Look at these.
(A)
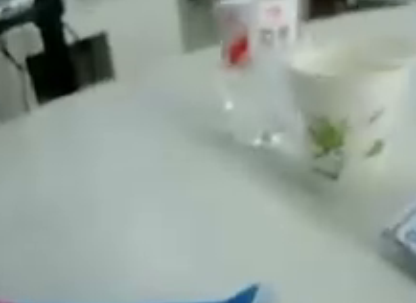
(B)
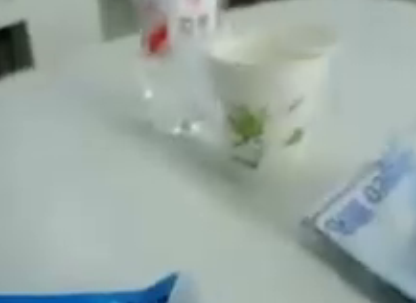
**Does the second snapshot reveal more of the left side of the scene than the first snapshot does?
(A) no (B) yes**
(A) no

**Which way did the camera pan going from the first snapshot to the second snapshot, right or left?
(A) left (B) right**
(B) right

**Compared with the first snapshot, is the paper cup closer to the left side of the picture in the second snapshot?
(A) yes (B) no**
(A) yes

